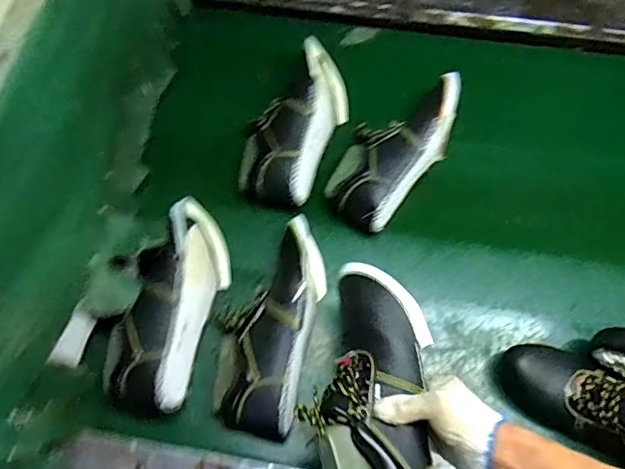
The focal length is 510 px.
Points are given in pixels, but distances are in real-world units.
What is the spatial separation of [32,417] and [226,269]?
31.5 centimetres

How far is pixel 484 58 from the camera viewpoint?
3.178ft

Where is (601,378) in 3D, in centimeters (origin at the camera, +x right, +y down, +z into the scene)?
(38.4, 19.1, 68.3)

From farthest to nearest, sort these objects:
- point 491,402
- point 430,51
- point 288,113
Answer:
point 430,51
point 288,113
point 491,402

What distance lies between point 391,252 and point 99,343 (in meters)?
0.46

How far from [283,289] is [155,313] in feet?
0.57

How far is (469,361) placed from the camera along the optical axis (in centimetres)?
75.0

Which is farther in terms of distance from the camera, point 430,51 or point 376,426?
point 430,51

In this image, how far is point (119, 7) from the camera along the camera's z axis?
0.77m

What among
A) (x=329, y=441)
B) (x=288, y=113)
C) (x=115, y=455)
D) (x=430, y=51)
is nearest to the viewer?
(x=329, y=441)

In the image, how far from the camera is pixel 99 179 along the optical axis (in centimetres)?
71.5

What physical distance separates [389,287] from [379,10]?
0.57 meters

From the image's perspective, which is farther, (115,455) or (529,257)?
(529,257)

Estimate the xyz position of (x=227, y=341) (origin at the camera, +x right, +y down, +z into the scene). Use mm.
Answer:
(-117, 148, 709)

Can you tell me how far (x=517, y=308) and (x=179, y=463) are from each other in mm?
522

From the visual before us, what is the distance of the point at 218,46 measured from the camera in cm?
98.2

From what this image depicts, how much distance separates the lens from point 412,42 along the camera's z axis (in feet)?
3.15

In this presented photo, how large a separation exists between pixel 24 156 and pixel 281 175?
34.1 cm

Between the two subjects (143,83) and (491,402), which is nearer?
(491,402)

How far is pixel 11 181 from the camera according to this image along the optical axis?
0.56 metres

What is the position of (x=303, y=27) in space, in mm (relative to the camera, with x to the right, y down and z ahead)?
(-17, -390, 965)

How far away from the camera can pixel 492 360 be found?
0.75 m

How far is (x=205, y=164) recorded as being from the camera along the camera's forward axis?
102.6 cm
